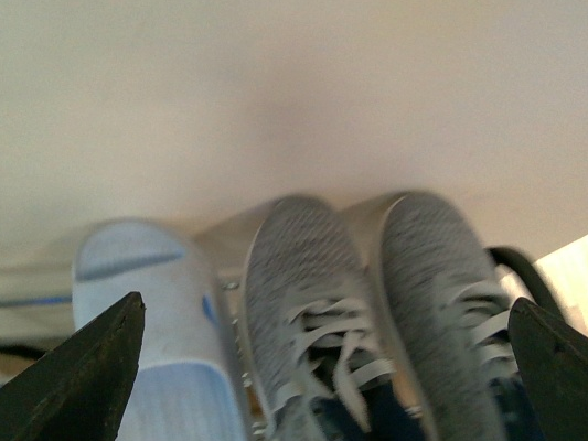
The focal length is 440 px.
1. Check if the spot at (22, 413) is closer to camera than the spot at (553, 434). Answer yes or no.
Yes.
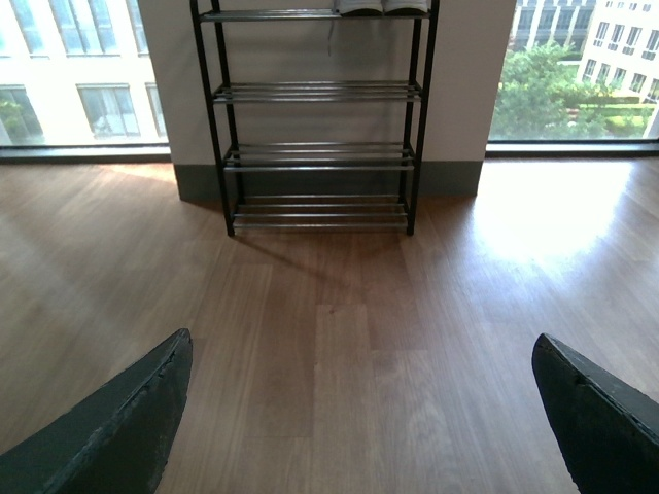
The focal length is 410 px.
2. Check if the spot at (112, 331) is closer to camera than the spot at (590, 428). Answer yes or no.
No.
